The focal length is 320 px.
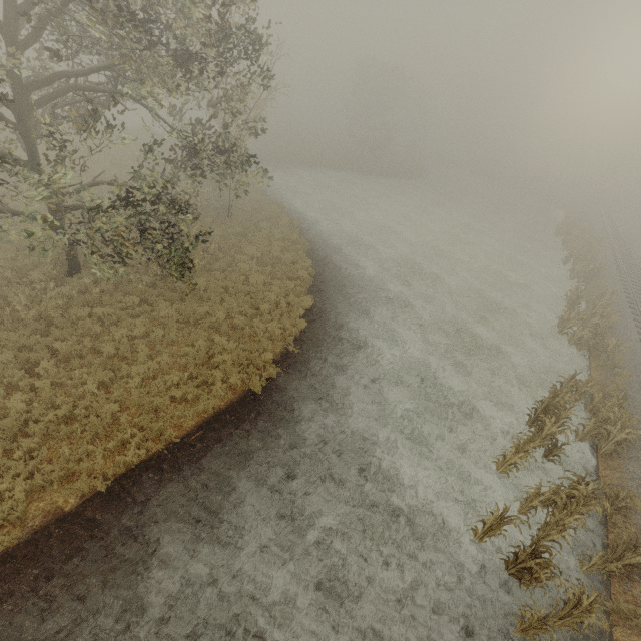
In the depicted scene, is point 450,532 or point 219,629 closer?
point 219,629

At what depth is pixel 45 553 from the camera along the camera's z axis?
21.5ft

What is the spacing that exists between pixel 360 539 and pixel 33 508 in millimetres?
7518

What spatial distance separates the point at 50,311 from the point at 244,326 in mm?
6697

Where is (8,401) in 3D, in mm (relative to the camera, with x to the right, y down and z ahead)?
(-8213, 2123, 8438)

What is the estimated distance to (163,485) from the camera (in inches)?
315

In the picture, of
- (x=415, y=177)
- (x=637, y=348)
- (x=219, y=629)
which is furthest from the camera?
(x=415, y=177)

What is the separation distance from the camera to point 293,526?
7.95 meters

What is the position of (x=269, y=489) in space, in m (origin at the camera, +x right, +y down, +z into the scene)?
(-1.34, 4.47, 8.49)

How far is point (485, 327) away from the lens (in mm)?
17562

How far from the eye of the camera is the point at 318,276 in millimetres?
18016

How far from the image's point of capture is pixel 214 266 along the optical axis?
15.6 meters

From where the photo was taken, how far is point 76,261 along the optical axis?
13336mm

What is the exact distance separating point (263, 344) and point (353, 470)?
5.40m

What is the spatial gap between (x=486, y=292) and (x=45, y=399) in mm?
22621

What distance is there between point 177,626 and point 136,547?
1761mm

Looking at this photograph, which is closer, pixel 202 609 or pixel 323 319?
pixel 202 609

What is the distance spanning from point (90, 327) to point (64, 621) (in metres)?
8.16

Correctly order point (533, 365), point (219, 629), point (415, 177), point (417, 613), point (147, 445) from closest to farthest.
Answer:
point (219, 629), point (417, 613), point (147, 445), point (533, 365), point (415, 177)

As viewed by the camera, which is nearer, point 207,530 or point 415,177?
point 207,530

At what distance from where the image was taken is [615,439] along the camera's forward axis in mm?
11164

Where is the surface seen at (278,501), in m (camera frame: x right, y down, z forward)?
(-1.08, 4.69, 8.32)
